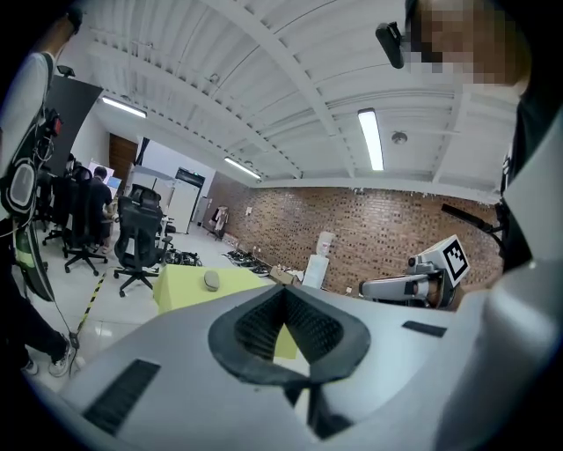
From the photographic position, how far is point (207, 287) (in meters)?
0.579

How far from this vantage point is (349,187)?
2.664 m

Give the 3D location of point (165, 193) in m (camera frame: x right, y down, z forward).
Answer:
(-3.777, -0.933, 3.451)

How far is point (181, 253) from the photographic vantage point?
7.025ft

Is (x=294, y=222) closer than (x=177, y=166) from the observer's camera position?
Yes

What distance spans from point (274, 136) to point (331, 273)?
3.019 m

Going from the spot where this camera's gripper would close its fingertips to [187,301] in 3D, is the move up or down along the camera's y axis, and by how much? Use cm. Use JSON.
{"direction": "down", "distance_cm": 26.6}

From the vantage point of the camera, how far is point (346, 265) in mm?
2382

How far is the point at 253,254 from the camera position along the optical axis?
4.039 metres

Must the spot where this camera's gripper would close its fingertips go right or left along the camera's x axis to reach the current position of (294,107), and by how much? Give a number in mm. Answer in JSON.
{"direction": "right", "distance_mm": 170}

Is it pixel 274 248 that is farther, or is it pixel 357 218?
pixel 274 248

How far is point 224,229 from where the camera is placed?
18.141ft

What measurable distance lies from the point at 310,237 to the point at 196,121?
3.769m

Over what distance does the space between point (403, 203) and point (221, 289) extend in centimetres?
294.9

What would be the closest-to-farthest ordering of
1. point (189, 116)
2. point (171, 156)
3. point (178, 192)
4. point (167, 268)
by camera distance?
1. point (167, 268)
2. point (189, 116)
3. point (178, 192)
4. point (171, 156)

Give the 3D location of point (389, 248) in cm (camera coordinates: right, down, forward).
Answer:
(190.2, 47.7, 196.1)

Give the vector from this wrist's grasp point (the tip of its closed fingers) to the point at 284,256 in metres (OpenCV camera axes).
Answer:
(0.054, 0.839, 3.227)

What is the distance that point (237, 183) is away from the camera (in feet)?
19.261

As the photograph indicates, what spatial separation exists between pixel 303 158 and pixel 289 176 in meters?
1.050

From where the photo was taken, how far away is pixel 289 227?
345.7cm

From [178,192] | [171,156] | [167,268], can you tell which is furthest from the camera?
[171,156]

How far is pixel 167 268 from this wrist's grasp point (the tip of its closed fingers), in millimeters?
843

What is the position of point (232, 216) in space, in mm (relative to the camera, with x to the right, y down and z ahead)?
(-2072, -244, 5358)

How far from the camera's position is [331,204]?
9.454 ft

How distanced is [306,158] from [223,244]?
4.022 metres

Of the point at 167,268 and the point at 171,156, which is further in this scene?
the point at 171,156

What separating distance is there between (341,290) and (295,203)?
7.702ft
